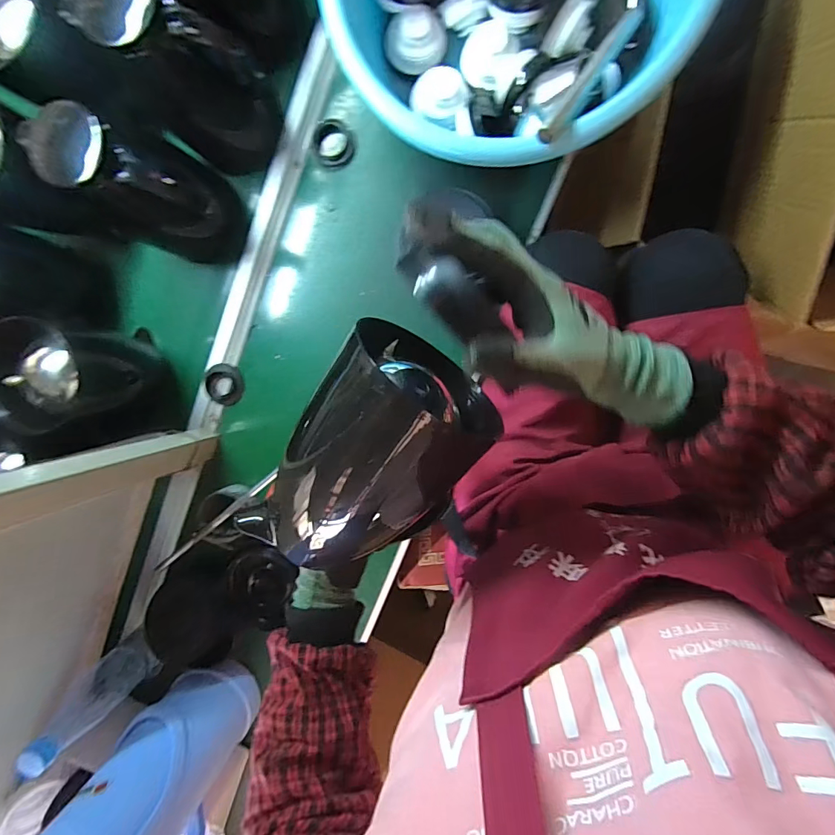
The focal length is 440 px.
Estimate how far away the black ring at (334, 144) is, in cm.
59.3
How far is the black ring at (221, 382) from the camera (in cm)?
65.4
